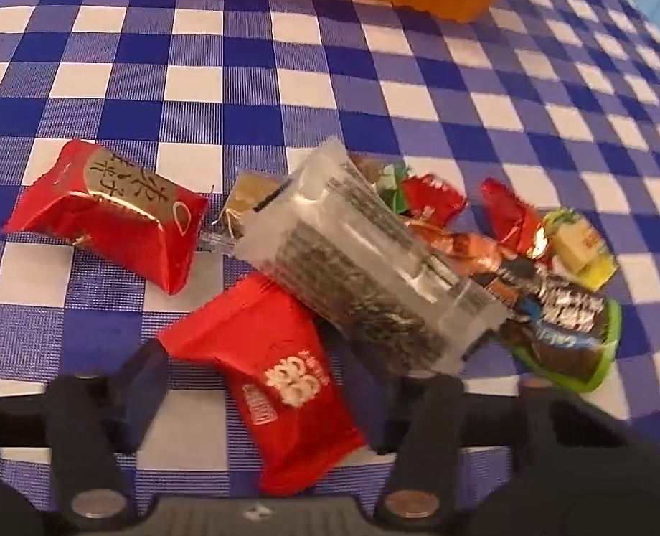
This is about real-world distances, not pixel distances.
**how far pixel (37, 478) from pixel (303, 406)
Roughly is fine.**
about 85mm

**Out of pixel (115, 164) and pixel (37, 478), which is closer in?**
pixel (37, 478)

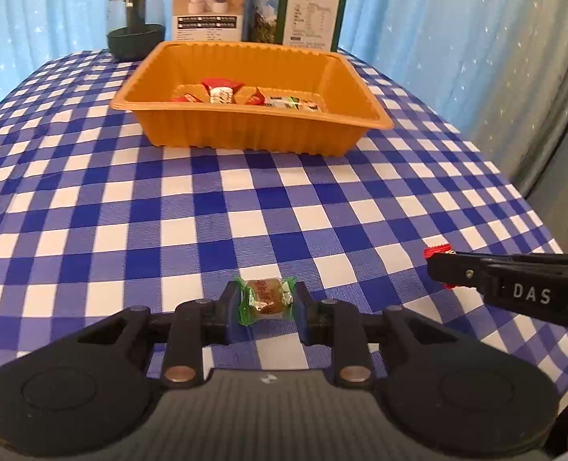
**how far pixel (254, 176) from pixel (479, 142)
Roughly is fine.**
about 1154mm

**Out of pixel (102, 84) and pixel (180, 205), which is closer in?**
pixel (180, 205)

